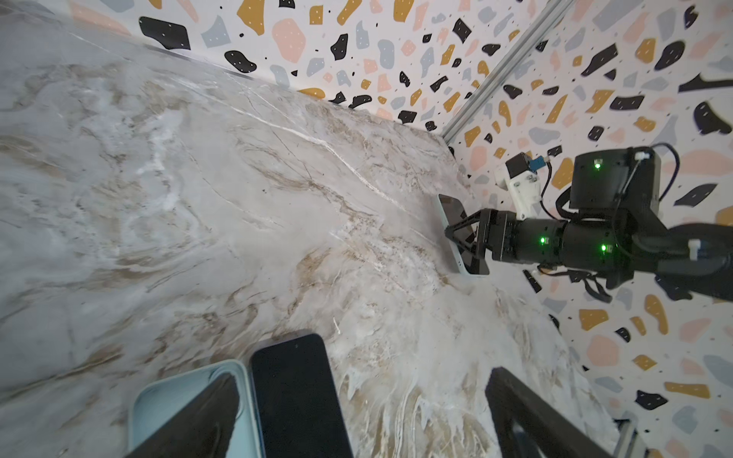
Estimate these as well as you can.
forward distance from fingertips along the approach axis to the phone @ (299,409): 0.079 m
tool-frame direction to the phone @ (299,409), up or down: down
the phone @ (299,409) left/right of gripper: left
